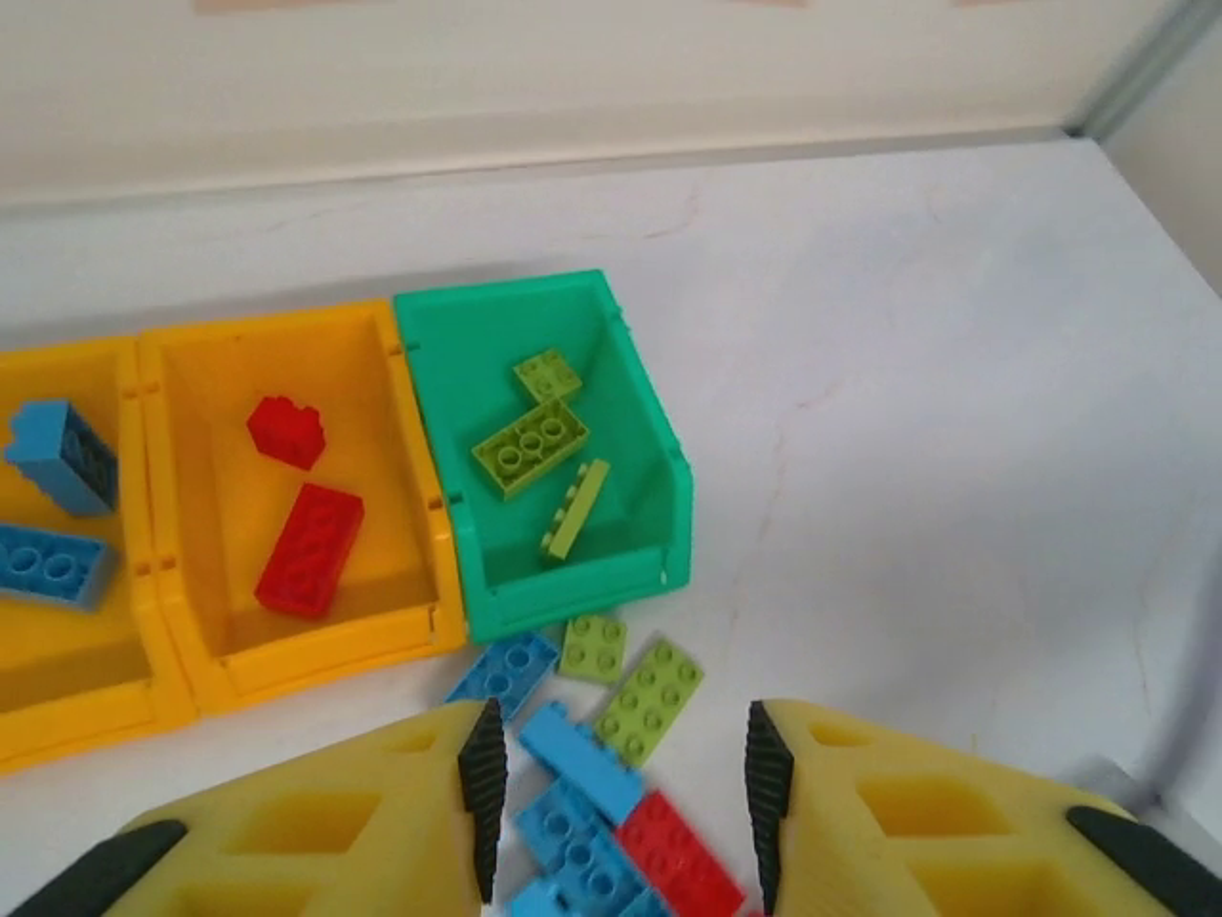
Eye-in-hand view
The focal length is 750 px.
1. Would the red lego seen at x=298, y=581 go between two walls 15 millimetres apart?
No
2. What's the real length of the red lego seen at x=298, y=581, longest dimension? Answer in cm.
It comes to about 6.5 centimetres.
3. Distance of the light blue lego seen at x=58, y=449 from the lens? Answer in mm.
It's about 336 millimetres away.
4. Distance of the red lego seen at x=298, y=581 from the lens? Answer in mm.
About 374 millimetres.
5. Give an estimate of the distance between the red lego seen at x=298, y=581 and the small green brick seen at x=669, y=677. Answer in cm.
Looks like 19.7 centimetres.
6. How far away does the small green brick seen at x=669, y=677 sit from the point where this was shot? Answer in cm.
Close to 40.0 centimetres.
